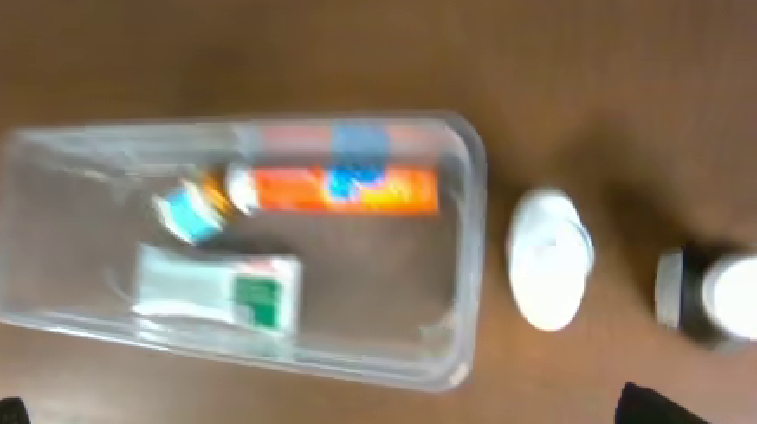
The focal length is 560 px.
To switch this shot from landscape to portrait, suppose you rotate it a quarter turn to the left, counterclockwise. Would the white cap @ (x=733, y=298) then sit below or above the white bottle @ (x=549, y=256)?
Above
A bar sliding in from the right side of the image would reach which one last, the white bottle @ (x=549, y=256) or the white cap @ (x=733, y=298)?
The white bottle
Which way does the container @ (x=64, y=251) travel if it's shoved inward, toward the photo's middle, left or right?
Right
